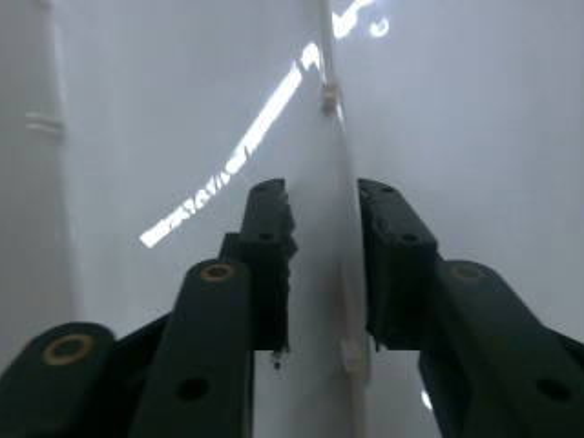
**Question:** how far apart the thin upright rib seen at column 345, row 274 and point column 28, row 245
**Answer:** 9.5 cm

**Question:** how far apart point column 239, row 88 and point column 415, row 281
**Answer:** 8.1 cm

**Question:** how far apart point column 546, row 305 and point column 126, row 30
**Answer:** 14.9 cm

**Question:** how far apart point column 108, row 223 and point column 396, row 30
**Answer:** 10.9 cm

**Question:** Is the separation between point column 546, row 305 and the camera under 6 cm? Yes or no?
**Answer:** no

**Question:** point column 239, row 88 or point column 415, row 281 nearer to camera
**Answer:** I'd say point column 415, row 281.

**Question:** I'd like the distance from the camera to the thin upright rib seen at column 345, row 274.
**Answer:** Somewhere near 11.8 cm.

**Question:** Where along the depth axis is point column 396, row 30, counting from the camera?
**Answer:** Roughly 11.9 cm from the viewpoint.

